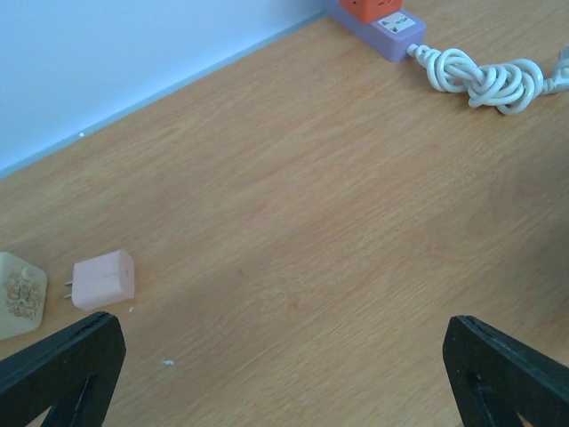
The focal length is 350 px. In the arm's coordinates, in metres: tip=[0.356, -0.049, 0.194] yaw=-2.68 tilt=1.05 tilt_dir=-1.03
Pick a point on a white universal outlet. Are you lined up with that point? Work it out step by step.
White universal outlet: pixel (396, 22)
Spot straight below the gripper: (316, 400)
Gap right in the image ≈ 0.115 m
Gap up in the image ≈ 0.406 m
Image right, in the arm's axes = (cos(yaw), sin(yaw)) = (cos(-2.68), sin(-2.68)) = (-0.895, -0.445)
Image up, in the arm's axes = (-sin(yaw), cos(yaw)) = (0.445, -0.895)
Move = gap right × image right + gap up × image up = 0.115 × (-0.895, -0.445) + 0.406 × (0.445, -0.895) = (0.078, -0.415) m
Target = tip + move = (0.356, -0.049) + (0.078, -0.415) = (0.434, -0.464) m
Distance to move = √(0.078² + (-0.415)²) = 0.422 m
Lined up (within 0.02 m)? 0.422 ≥ 0.02, so no
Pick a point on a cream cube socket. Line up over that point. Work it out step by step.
Cream cube socket: pixel (22, 280)
Spot straight below the gripper: (316, 400)
Gap right in the image ≈ -0.244 m
Gap up in the image ≈ 0.084 m
Image right, in the arm's axes = (cos(yaw), sin(yaw)) = (cos(-2.68), sin(-2.68)) = (-0.895, -0.445)
Image up, in the arm's axes = (-sin(yaw), cos(yaw)) = (0.445, -0.895)
Move = gap right × image right + gap up × image up = -0.244 × (-0.895, -0.445) + 0.084 × (0.445, -0.895) = (0.256, 0.033) m
Target = tip + move = (0.356, -0.049) + (0.256, 0.033) = (0.612, -0.016) m
Distance to move = √(0.256² + 0.033²) = 0.258 m
Lined up before moving (within 0.02 m)? 0.258 ≥ 0.02, so no
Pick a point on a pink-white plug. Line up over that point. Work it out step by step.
Pink-white plug: pixel (103, 279)
Spot straight below the gripper: (316, 400)
Gap right in the image ≈ -0.173 m
Gap up in the image ≈ 0.085 m
Image right, in the arm's axes = (cos(yaw), sin(yaw)) = (cos(-2.68), sin(-2.68)) = (-0.895, -0.445)
Image up, in the arm's axes = (-sin(yaw), cos(yaw)) = (0.445, -0.895)
Move = gap right × image right + gap up × image up = -0.173 × (-0.895, -0.445) + 0.085 × (0.445, -0.895) = (0.193, 0.001) m
Target = tip + move = (0.356, -0.049) + (0.193, 0.001) = (0.549, -0.048) m
Distance to move = √(0.193² + 0.001²) = 0.193 m
Lined up before moving (within 0.02 m)? 0.193 ≥ 0.02, so no
